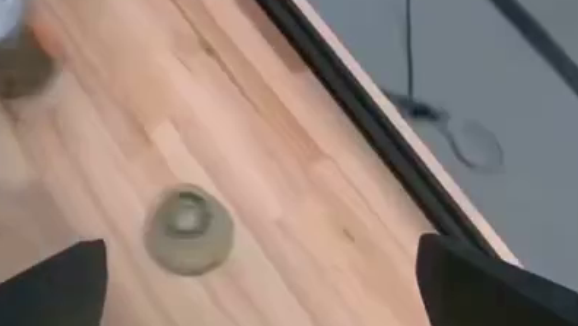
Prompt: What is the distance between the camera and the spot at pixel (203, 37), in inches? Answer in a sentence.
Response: The spot at pixel (203, 37) lies at roughly 17.1 inches from the camera.

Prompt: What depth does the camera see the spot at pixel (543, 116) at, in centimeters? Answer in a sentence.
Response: Seen from the camera, the spot at pixel (543, 116) lies at a depth of 154.4 centimeters.

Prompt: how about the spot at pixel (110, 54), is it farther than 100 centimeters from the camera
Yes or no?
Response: no

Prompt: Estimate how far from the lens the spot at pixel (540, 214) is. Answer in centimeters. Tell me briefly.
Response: The spot at pixel (540, 214) sits 145.3 centimeters from the camera.

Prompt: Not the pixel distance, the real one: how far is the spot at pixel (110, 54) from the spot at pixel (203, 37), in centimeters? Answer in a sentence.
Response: The segment joining the spot at pixel (110, 54) and the spot at pixel (203, 37) has a length of 8.7 centimeters.

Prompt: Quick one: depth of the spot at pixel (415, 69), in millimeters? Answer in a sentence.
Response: The estimated depth of the spot at pixel (415, 69) from the camera is 1523 millimeters.

